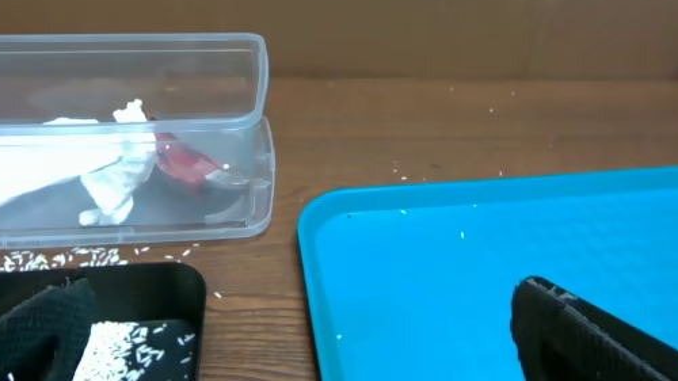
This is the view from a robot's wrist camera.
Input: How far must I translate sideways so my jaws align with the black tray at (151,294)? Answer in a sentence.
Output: Lining my fingers up with the black tray at (151,294) takes a sideways move of 9.5 centimetres left.
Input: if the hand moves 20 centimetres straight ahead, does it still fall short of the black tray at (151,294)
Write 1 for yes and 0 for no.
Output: 0
